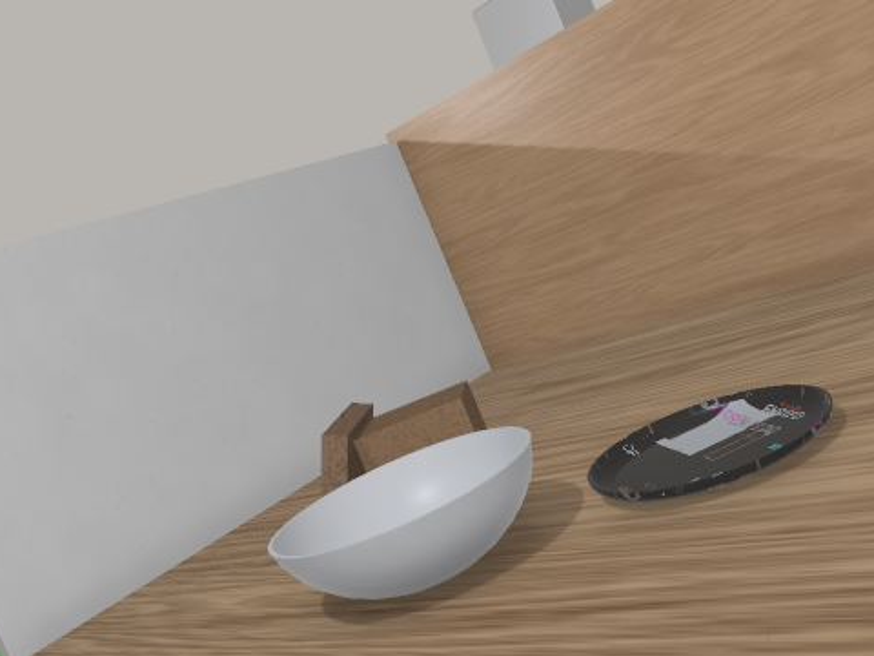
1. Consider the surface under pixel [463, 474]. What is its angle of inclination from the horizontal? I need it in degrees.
55
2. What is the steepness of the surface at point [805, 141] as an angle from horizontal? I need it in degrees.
90
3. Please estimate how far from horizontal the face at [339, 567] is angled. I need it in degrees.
68
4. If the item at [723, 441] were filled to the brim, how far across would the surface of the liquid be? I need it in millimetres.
158
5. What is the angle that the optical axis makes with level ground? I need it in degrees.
4
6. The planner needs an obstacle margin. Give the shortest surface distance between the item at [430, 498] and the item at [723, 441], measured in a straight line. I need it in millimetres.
38
